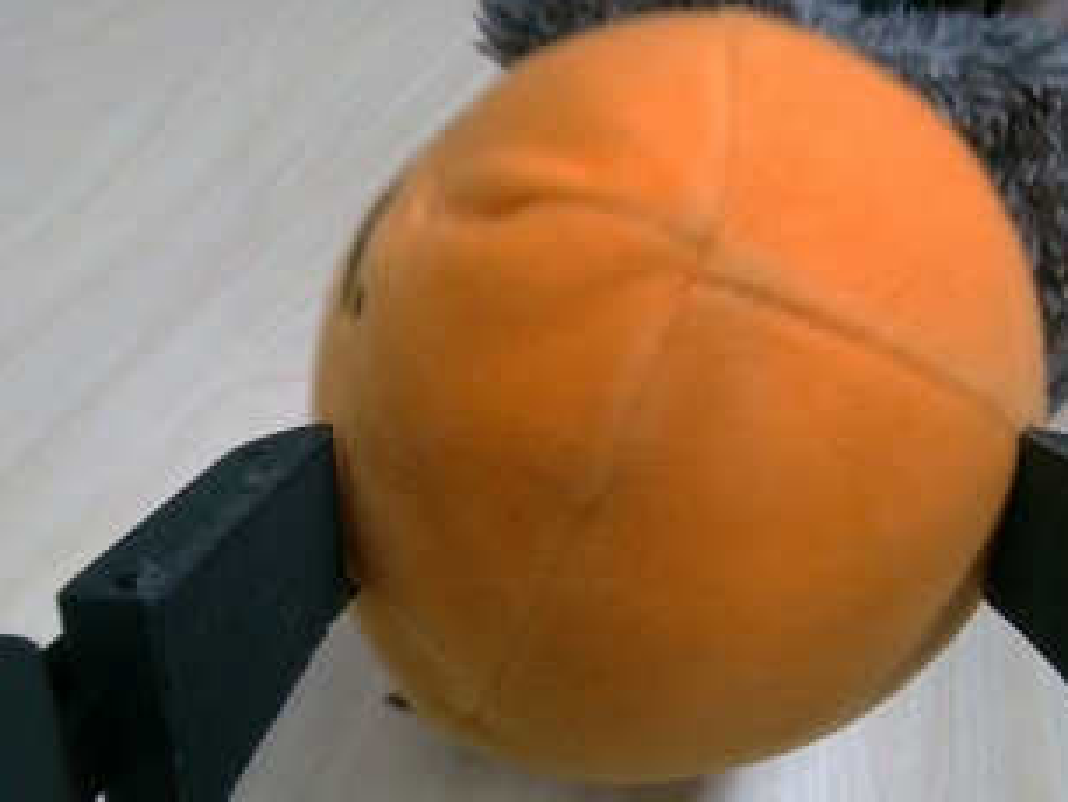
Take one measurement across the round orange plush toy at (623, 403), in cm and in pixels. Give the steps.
True size: about 8.3 cm
Endpoints: (340, 458), (1038, 324)
Apparent size = sqrt((1038 - 340)^2 + (458 - 324)^2) = 711 px
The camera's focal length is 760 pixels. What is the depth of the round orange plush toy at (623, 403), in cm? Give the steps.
Depth = focal length * true size / apparent size = 760 * 8.3 / 711 = 8.9 cm
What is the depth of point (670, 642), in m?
0.078
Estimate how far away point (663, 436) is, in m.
0.078
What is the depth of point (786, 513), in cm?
7.4
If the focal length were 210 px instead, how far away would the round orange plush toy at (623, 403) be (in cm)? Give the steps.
Depth = focal length * true size / apparent size = 210 * 8.3 / 711 = 2.5 cm
